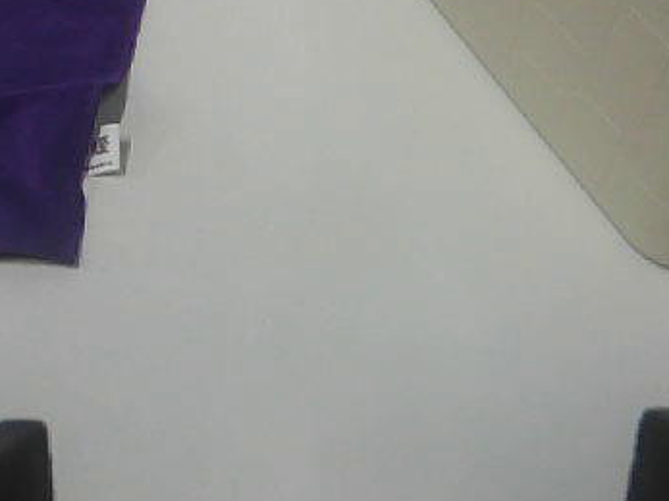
Estimate depth: the surface at column 278, row 494.
A. 368 millimetres B. 116 millimetres C. 171 millimetres D. 250 millimetres
=> A
What distance is the surface at column 170, row 205 from the camera at?
A. 1715 millimetres B. 456 millimetres C. 884 millimetres
=> B
I need the actual distance from the surface at column 386, row 467 to the surface at column 278, row 494, not the on-screen one.
A. 43 millimetres B. 91 millimetres C. 63 millimetres D. 30 millimetres
=> A
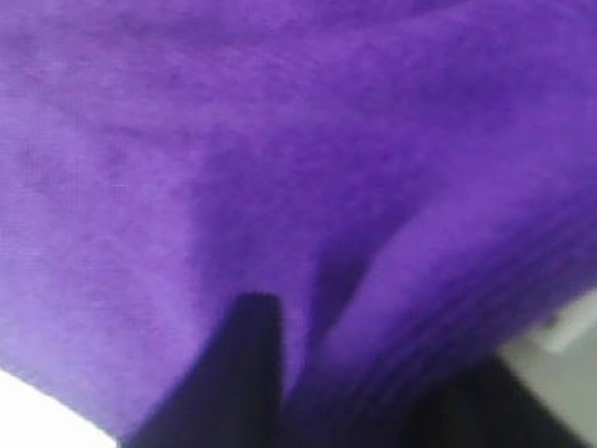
Estimate depth: the surface at column 94, row 206.
A. 51 millimetres B. 151 millimetres C. 88 millimetres
=> B
What distance is the surface at column 13, row 117 from the camera at?
A. 99 millimetres B. 258 millimetres C. 160 millimetres D. 417 millimetres
=> C
I need the actual distance from the surface at column 13, row 117 to the surface at column 183, row 196, not the on-screen one.
A. 66 millimetres B. 42 millimetres
=> B
